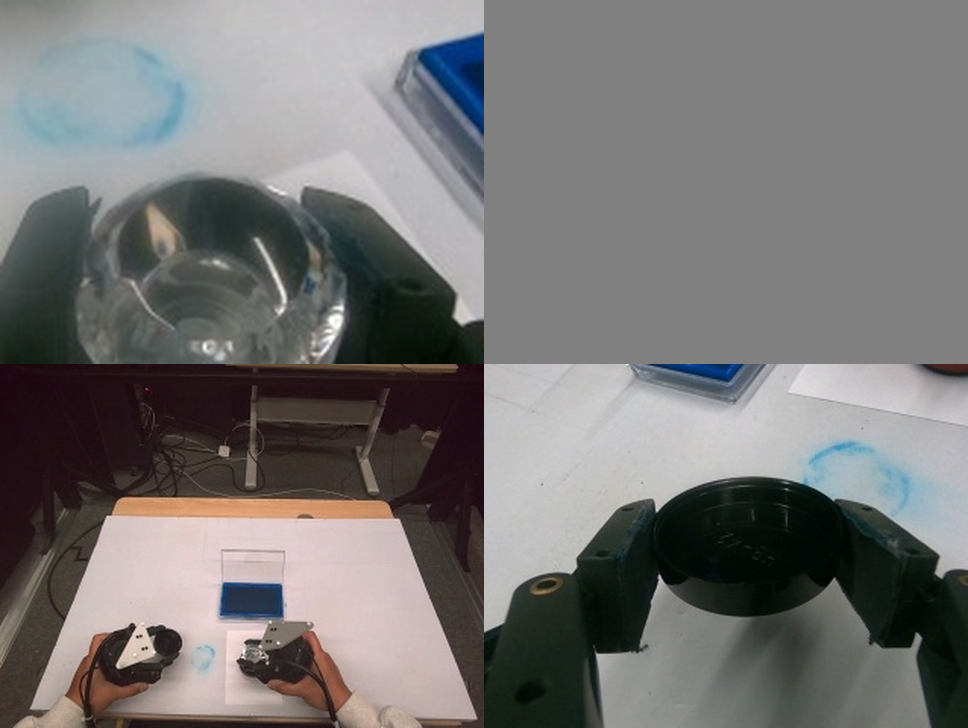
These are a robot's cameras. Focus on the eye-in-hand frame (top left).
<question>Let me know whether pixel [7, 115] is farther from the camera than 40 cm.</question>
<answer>No.</answer>
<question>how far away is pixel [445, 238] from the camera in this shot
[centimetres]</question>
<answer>17.0 cm.</answer>
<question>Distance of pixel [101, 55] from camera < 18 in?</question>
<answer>Yes.</answer>
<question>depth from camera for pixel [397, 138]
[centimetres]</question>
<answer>18.9 cm.</answer>
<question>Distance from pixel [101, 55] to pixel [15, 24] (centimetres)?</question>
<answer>3.2 cm.</answer>
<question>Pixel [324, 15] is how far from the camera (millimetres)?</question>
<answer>218 mm.</answer>
